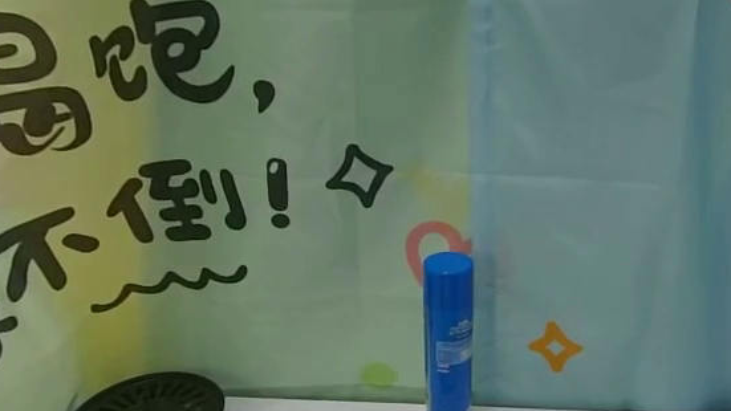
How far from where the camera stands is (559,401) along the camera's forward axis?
2.487 ft

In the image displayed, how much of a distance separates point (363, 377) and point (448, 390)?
159 mm

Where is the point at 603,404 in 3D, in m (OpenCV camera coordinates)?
(0.288, 0.266, 0.739)

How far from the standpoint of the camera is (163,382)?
771 mm

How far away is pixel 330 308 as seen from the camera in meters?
0.78

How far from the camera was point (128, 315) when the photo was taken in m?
0.78

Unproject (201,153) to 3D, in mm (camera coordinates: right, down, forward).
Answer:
(-163, -56, 717)

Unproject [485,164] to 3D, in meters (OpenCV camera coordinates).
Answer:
(0.122, -0.046, 0.661)

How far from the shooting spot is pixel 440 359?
656mm

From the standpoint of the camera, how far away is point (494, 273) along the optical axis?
2.313 feet

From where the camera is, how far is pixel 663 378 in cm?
71.6

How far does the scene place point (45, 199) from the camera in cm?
66.6

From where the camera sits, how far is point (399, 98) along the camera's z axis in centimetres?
66.2

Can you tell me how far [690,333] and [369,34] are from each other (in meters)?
0.49

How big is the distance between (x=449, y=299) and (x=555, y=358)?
19.6 cm
